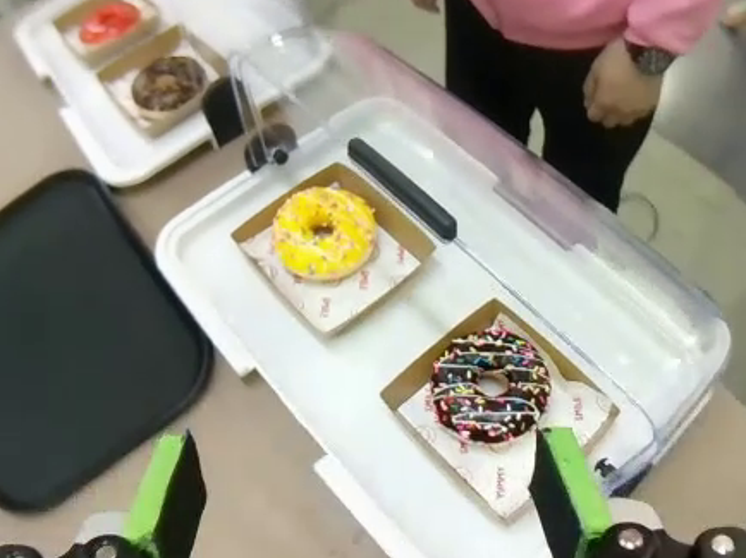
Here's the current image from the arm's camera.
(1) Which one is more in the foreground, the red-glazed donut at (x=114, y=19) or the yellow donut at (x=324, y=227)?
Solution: The yellow donut, it seems.
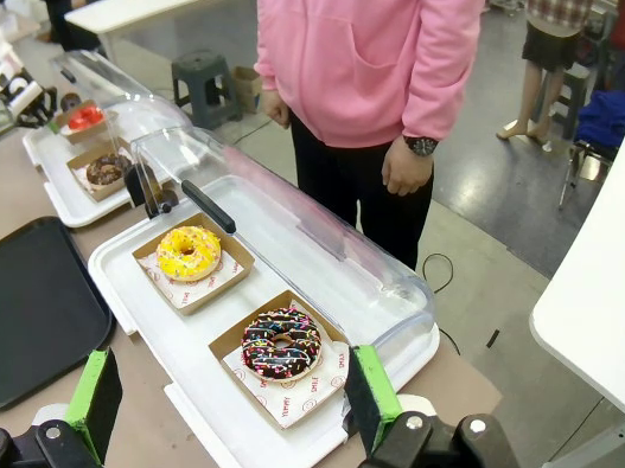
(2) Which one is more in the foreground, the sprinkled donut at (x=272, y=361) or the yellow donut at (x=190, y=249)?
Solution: The sprinkled donut, it seems.
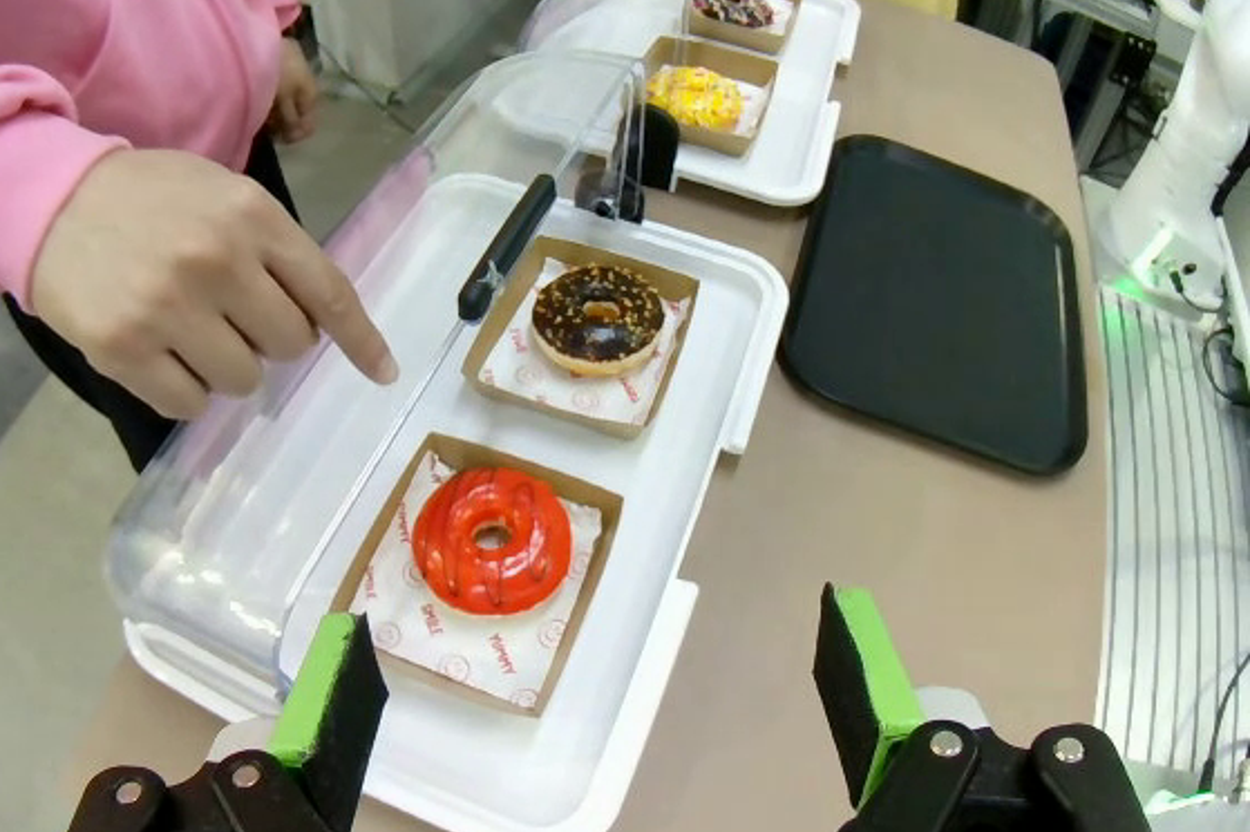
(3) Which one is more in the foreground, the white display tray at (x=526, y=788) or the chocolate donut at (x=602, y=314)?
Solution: The white display tray, it seems.
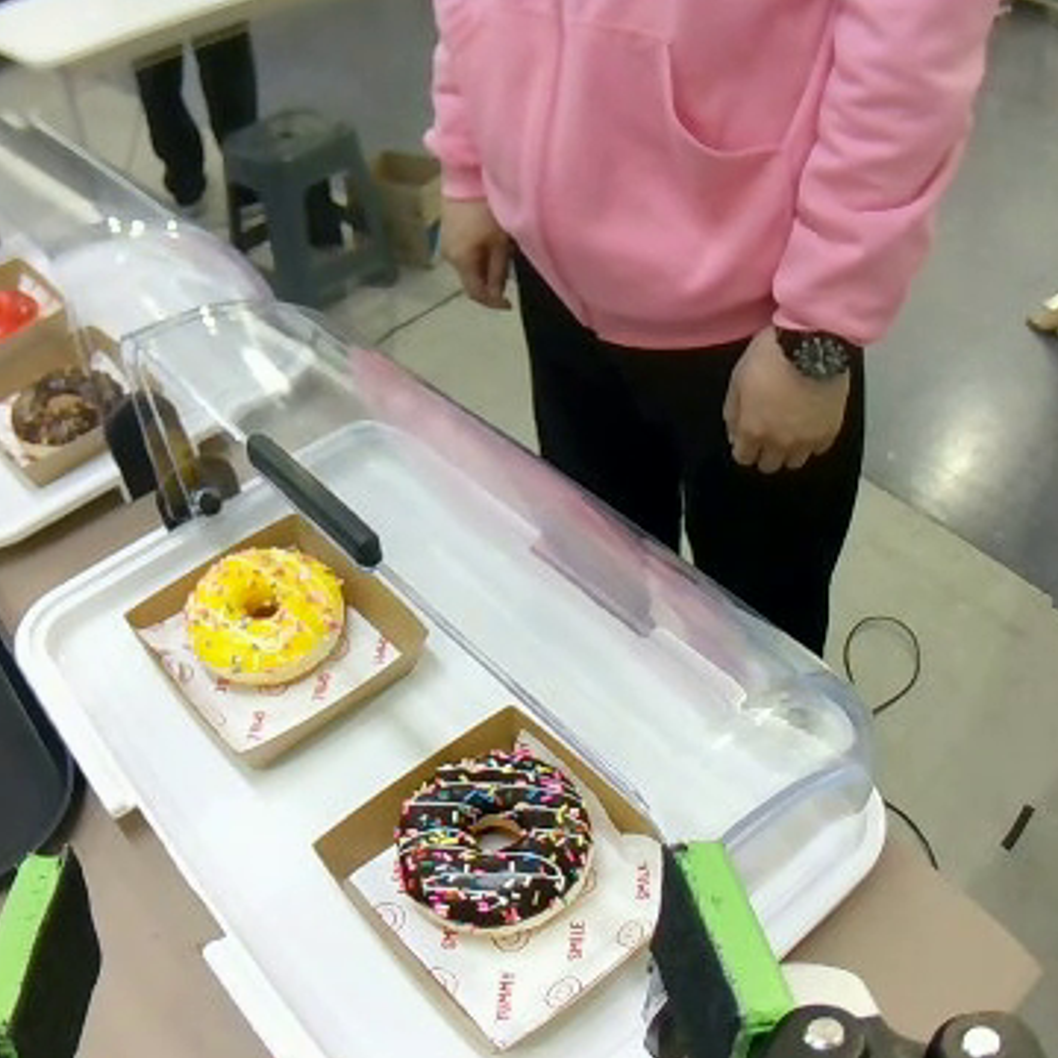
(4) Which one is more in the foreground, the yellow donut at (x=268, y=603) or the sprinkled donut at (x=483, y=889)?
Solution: The sprinkled donut, it seems.
